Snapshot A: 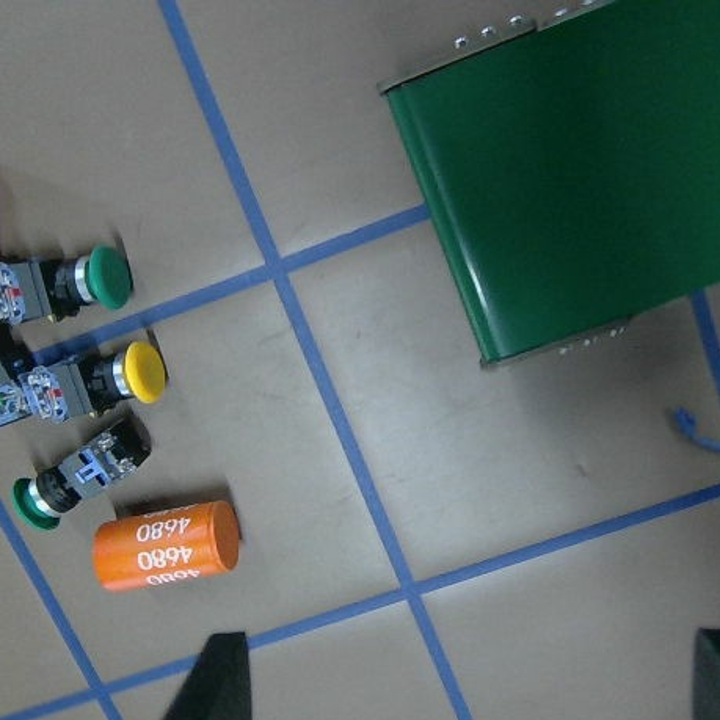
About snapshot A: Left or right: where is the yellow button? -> Left.
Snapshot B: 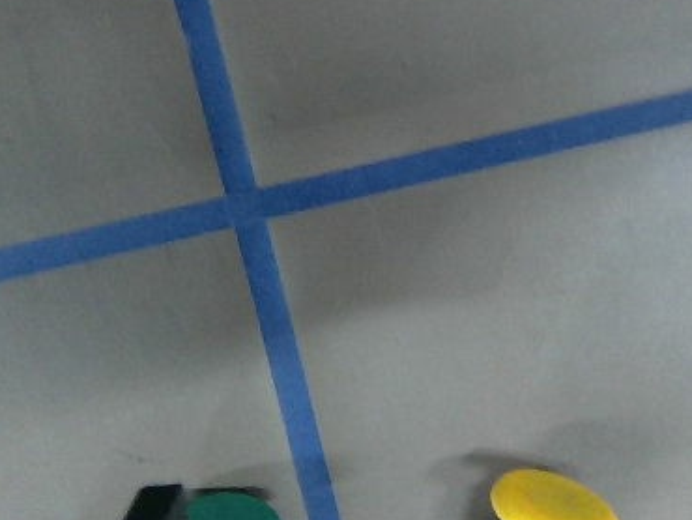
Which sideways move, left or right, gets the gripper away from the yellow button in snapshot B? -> Left.
